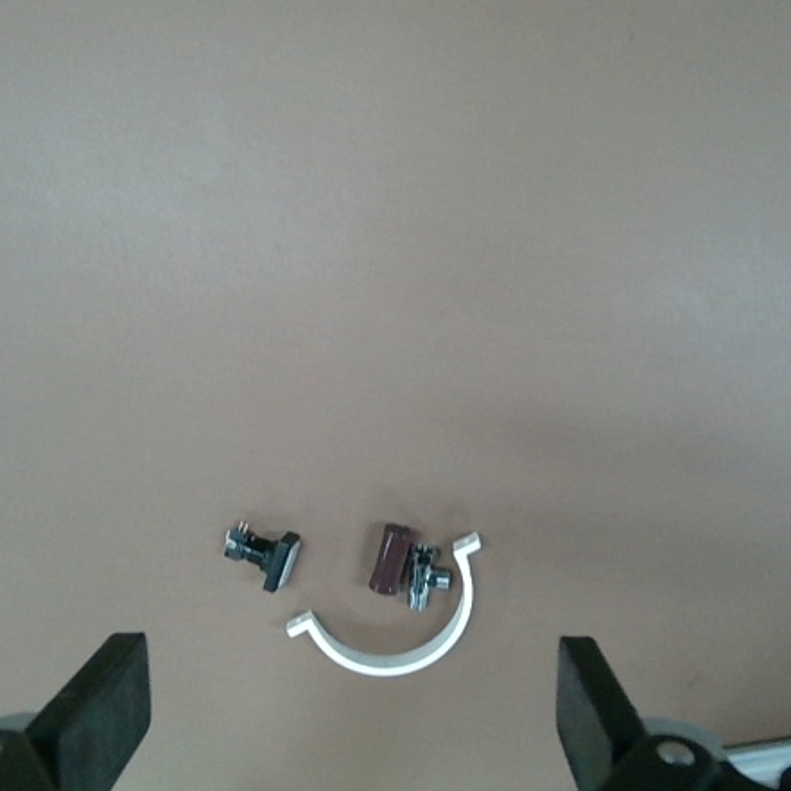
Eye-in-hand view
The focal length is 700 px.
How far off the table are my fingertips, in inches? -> The tips are 18.8 inches up.
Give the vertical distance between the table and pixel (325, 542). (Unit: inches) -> It's 0.0 inches up.
